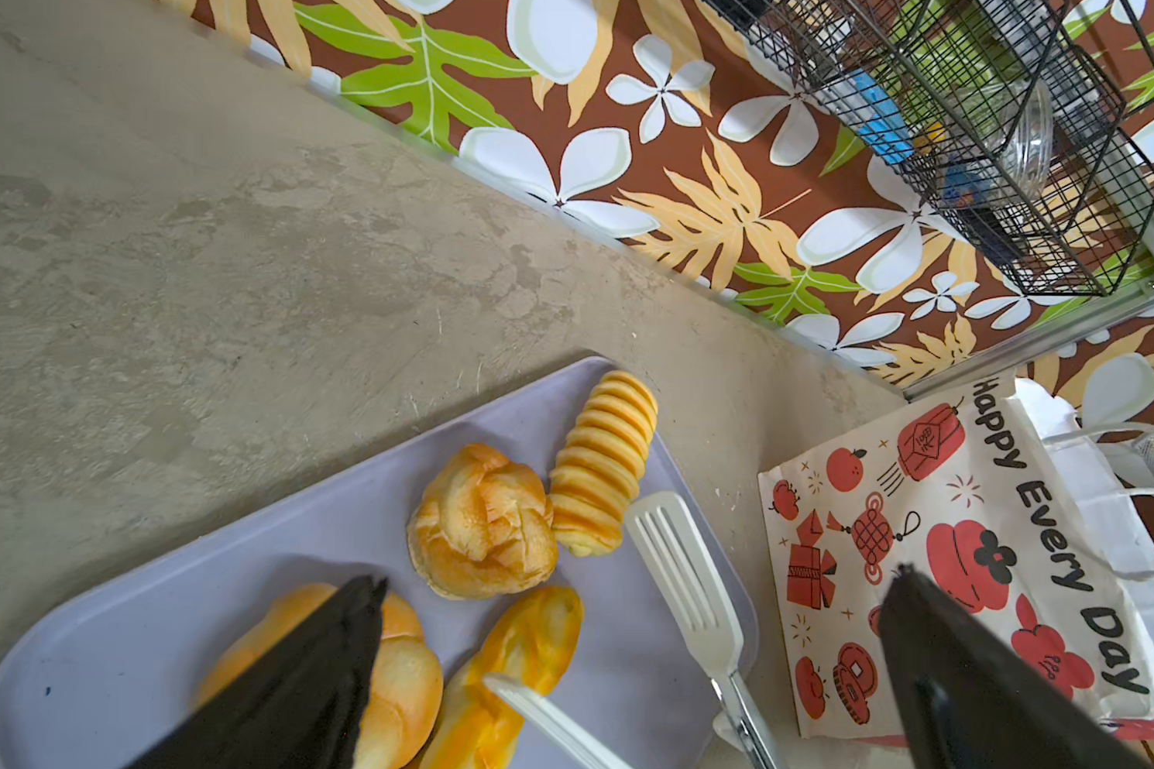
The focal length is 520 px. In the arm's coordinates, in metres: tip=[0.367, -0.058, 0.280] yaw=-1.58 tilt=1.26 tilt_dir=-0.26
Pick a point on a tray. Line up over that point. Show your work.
Tray: at (94, 684)
Where the gripper would land: (316, 718)
Offset right in the picture ≈ -0.088 m
Offset up in the picture ≈ 0.006 m
Picture right, in the arm's axes = (cos(yaw), sin(yaw)) = (cos(-1.58), sin(-1.58)) = (-0.009, -1.000)
Picture up, in the arm's axes = (-sin(yaw), cos(yaw)) = (1.000, -0.009)
Move = offset right × picture right + offset up × picture up = -0.088 × (-0.009, -1.000) + 0.006 × (1.000, -0.009) = (0.007, 0.088) m
Goal = tip + move = (0.367, -0.058) + (0.007, 0.088) = (0.374, 0.030) m
Distance to move = √(0.007² + 0.088²) = 0.088 m
Lined up already (within 0.02 m)? 0.088 ≥ 0.02, so no
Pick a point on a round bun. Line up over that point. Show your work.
Round bun: at (481, 540)
Where the gripper would land: (316, 718)
Offset right in the picture ≈ 0.049 m
Offset up in the picture ≈ 0.077 m
Picture right, in the arm's axes = (cos(yaw), sin(yaw)) = (cos(-1.58), sin(-1.58)) = (-0.009, -1.000)
Picture up, in the arm's axes = (-sin(yaw), cos(yaw)) = (1.000, -0.009)
Move = offset right × picture right + offset up × picture up = 0.049 × (-0.009, -1.000) + 0.077 × (1.000, -0.009) = (0.077, -0.050) m
Goal = tip + move = (0.367, -0.058) + (0.077, -0.050) = (0.444, -0.108) m
Distance to move = √(0.077² + (-0.050)²) = 0.092 m
Lined up already (within 0.02 m)? 0.092 ≥ 0.02, so no
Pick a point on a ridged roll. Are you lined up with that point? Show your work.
Ridged roll: at (605, 456)
Where the gripper would land: (316, 718)
Offset right in the picture ≈ 0.133 m
Offset up in the picture ≈ 0.150 m
Picture right, in the arm's axes = (cos(yaw), sin(yaw)) = (cos(-1.58), sin(-1.58)) = (-0.009, -1.000)
Picture up, in the arm's axes = (-sin(yaw), cos(yaw)) = (1.000, -0.009)
Move = offset right × picture right + offset up × picture up = 0.133 × (-0.009, -1.000) + 0.150 × (1.000, -0.009) = (0.149, -0.134) m
Goal = tip + move = (0.367, -0.058) + (0.149, -0.134) = (0.516, -0.192) m
Distance to move = √(0.149² + (-0.134)²) = 0.200 m
Lined up (within 0.02 m)? 0.200 ≥ 0.02, so no
